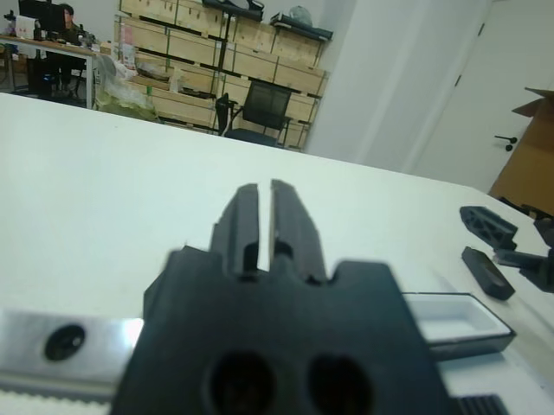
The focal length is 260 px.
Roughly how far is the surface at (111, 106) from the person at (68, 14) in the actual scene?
About 107.8 cm
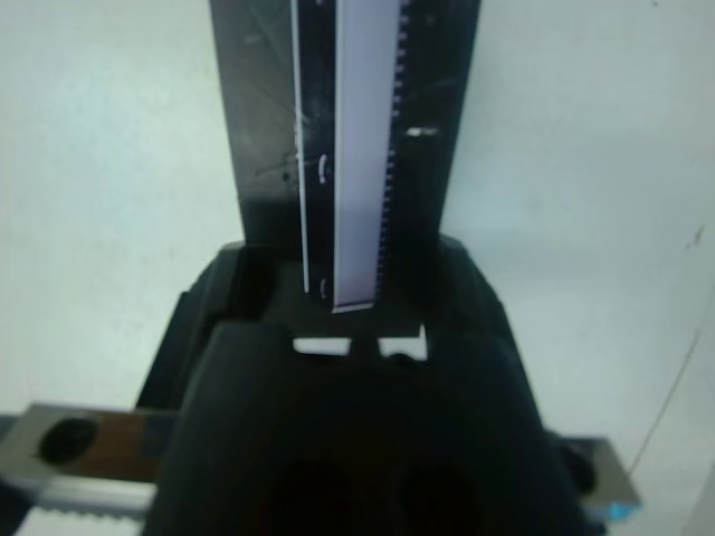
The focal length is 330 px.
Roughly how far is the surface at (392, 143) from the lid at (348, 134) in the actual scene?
About 1.1 cm
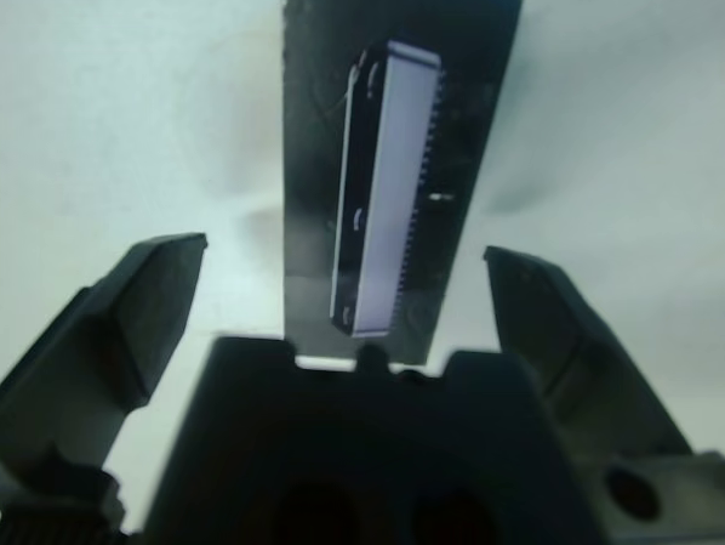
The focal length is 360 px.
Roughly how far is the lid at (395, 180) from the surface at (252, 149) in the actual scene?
About 5.0 cm
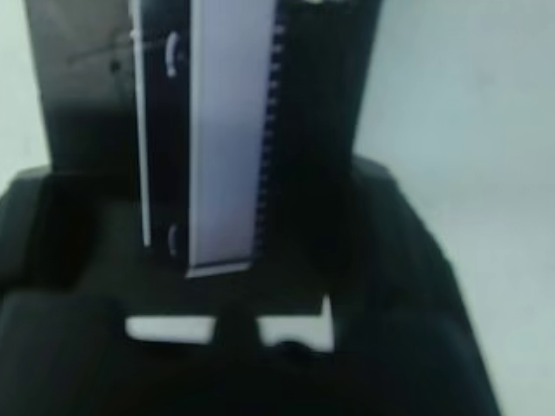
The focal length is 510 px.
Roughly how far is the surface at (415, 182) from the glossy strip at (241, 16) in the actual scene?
About 9.3 cm
